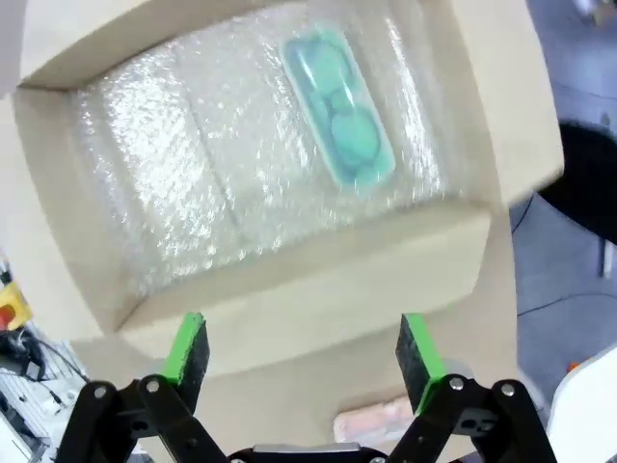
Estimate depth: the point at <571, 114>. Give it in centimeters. 113.0
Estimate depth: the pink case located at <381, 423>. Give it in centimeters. 44.2
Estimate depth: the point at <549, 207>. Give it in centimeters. 125.6
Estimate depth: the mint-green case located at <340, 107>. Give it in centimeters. 29.3
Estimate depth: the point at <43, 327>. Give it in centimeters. 29.3
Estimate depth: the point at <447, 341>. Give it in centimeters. 40.6
